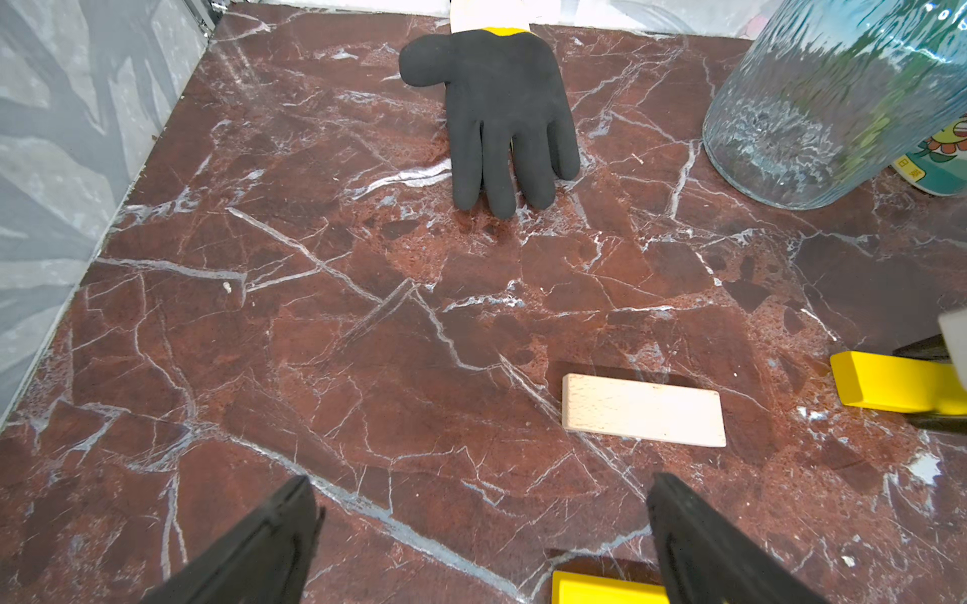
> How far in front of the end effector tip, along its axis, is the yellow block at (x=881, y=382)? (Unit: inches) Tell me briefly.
Approximately 3.9 in.
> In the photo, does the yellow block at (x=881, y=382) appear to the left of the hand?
No.
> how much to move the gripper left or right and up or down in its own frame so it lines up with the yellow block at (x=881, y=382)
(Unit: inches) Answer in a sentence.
Go 9.5 in right and 1.8 in down.
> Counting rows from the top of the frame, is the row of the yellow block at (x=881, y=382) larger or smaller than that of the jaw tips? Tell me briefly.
The row number is smaller for the yellow block at (x=881, y=382).
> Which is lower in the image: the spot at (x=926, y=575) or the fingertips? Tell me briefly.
In the image, the spot at (x=926, y=575) appears lower than the fingertips.
